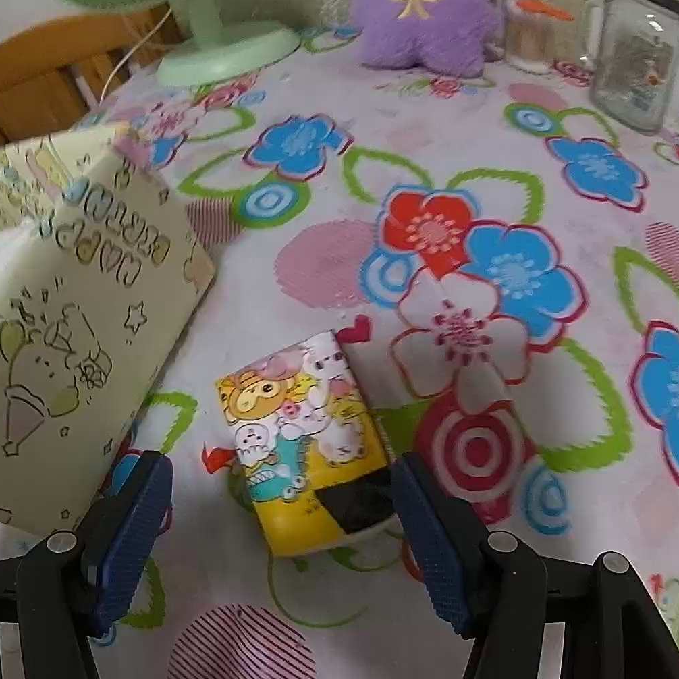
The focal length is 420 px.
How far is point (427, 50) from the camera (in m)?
0.277
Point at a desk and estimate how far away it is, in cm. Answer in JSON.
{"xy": [621, 310], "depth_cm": 15.6}
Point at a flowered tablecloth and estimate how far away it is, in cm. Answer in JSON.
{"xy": [519, 175], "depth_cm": 21.3}
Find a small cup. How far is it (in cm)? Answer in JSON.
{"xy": [530, 36], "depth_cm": 25.1}
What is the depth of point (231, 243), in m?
0.227
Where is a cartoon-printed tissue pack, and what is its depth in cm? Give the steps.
Position in the image: (307, 438)
Edge pixels: (241, 477), (372, 420)
Apparent size = √((372 - 241)² + (477 - 420)²) = 143 px
True size ≈ 4.9 cm
Distance = focal length · true size / apparent size = 420 · 4.9 / 143 = 14.4 cm
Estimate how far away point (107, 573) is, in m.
0.069
